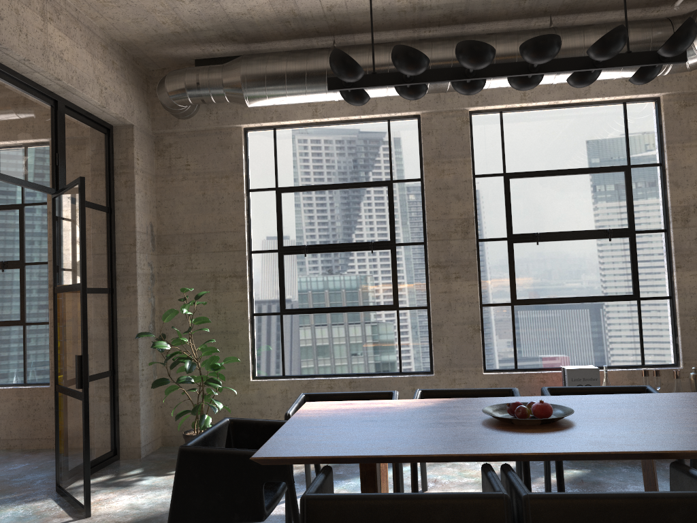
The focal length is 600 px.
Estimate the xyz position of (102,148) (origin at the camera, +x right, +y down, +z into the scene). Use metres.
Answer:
(-2.28, -1.04, 5.59)

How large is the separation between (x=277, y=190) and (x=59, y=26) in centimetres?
235

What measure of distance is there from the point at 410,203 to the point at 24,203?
4041 mm

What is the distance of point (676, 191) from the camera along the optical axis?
18.3ft

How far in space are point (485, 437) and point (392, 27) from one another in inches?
157

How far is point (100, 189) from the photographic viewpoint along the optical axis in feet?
18.1

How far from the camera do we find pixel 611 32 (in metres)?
2.78

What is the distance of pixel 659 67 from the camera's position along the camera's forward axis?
3.15 meters

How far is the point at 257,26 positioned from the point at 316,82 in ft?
2.32

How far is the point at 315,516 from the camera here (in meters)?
2.02

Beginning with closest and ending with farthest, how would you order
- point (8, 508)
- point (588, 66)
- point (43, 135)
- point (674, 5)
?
1. point (588, 66)
2. point (8, 508)
3. point (43, 135)
4. point (674, 5)

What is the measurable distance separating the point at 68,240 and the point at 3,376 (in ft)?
8.99

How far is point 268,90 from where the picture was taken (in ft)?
17.6

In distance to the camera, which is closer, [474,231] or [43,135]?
[43,135]

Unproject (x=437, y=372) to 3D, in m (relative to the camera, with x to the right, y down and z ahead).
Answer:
(0.84, 1.06, 5.73)

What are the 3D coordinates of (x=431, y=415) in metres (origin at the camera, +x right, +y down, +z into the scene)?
(0.44, 0.81, 3.18)

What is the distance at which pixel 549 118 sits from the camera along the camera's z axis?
581 centimetres

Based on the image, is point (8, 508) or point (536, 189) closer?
point (8, 508)

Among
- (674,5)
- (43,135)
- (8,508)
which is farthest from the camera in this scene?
(674,5)

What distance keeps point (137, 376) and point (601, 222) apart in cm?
458

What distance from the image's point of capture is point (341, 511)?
6.60ft

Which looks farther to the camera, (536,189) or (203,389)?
(536,189)

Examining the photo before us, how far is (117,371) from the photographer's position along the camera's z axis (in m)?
5.60
